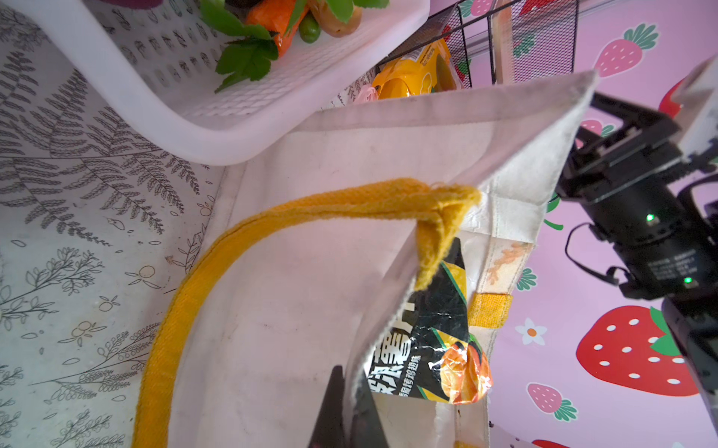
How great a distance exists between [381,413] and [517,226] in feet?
0.755

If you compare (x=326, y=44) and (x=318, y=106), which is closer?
(x=318, y=106)

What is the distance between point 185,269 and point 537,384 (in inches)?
31.16

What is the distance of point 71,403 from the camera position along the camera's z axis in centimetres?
14.9

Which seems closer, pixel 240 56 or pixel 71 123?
pixel 71 123

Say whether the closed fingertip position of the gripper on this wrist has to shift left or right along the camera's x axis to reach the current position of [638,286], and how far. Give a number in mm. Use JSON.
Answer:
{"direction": "right", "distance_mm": 265}

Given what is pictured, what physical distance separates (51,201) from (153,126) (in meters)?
0.108

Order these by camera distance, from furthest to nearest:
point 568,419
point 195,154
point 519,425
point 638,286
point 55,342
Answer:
point 519,425
point 568,419
point 638,286
point 55,342
point 195,154

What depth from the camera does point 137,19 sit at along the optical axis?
6.45 inches

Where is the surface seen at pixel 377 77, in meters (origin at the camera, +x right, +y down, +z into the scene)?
(0.042, -0.214, 0.364)

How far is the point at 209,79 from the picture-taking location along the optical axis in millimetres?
197

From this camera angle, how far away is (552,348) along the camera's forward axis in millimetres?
590

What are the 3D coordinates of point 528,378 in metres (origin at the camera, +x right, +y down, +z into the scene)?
(0.450, 0.336, 0.623)

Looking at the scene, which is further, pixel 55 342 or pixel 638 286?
pixel 638 286

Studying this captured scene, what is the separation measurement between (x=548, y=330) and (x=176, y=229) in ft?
2.487

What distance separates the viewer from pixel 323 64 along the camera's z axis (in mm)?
178

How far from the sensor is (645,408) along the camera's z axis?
50.2 cm

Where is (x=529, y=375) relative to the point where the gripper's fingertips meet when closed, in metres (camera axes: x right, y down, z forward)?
(0.451, 0.277, 0.529)

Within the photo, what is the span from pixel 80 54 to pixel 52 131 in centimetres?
10.4

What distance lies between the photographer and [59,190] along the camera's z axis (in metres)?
0.143

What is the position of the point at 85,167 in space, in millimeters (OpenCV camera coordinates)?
(-160, -38, 152)

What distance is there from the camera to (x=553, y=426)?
0.600 meters

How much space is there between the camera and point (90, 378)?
15.5 cm

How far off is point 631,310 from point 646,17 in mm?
529

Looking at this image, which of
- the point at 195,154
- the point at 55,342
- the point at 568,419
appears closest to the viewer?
the point at 195,154

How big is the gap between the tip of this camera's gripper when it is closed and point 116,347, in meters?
0.169

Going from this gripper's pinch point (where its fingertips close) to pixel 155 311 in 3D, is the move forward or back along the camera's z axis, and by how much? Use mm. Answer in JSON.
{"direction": "forward", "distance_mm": 87}
